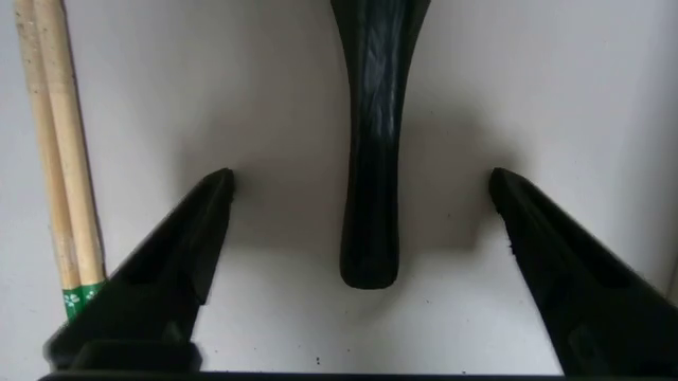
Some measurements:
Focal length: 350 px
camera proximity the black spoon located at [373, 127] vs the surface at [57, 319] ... The black spoon located at [373, 127]
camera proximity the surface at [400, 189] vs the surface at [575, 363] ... The surface at [575, 363]
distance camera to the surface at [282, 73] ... 0.12 metres
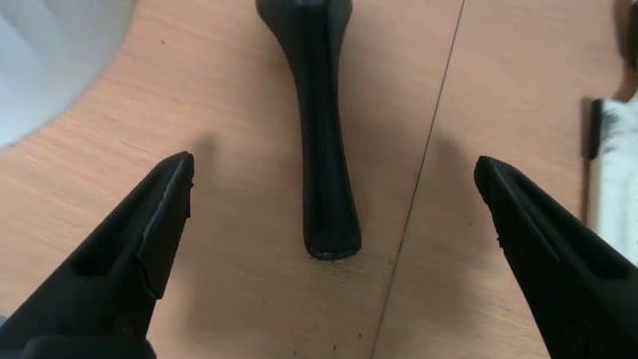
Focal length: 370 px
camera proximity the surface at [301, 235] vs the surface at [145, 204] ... The surface at [145, 204]
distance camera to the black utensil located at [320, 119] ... 0.16 metres
